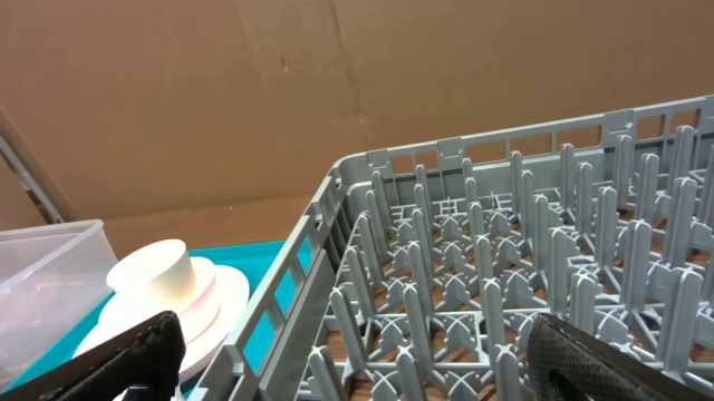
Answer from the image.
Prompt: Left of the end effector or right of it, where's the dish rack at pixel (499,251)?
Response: right

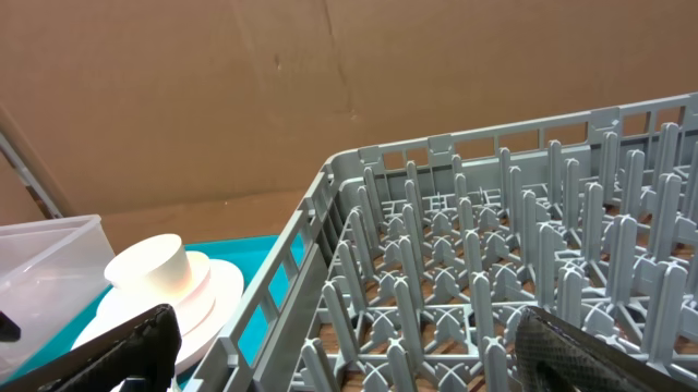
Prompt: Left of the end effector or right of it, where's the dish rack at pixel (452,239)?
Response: right

